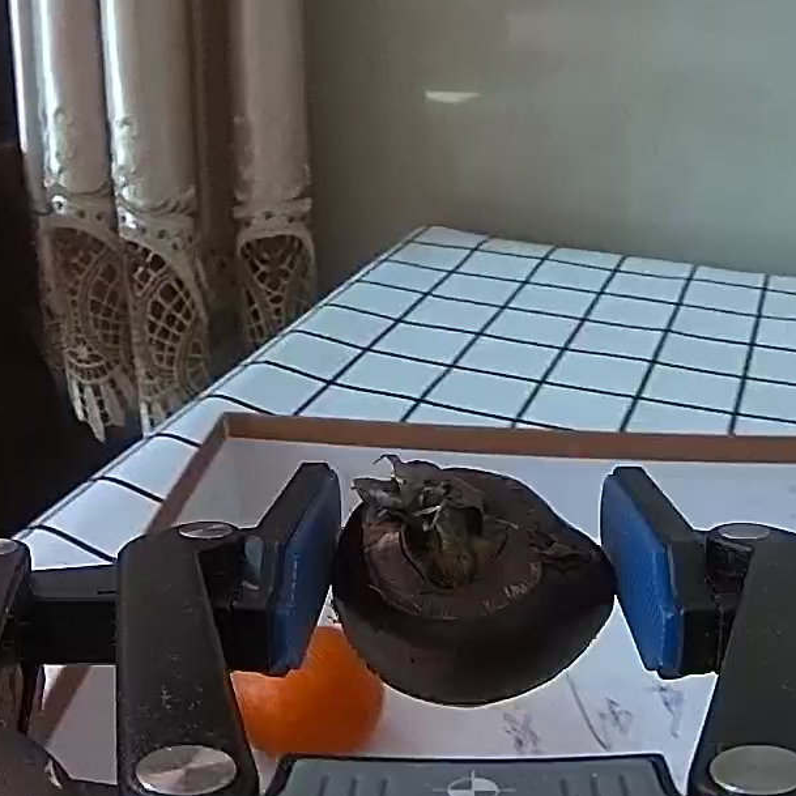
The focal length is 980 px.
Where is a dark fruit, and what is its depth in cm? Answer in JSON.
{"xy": [471, 592], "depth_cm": 12.4}
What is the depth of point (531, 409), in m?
0.45
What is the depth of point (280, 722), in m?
0.23
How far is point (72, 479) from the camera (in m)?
0.74
